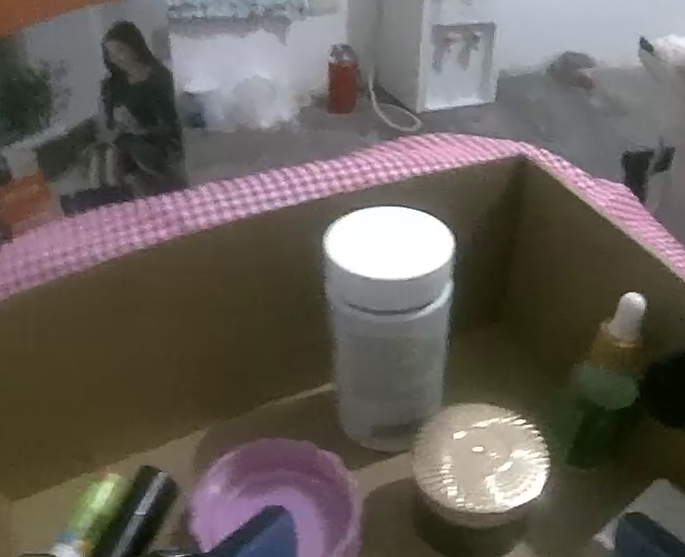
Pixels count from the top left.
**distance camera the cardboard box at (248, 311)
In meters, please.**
0.289 m

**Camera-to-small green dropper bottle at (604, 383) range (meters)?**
0.253 m

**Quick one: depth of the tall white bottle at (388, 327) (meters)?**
0.257 m

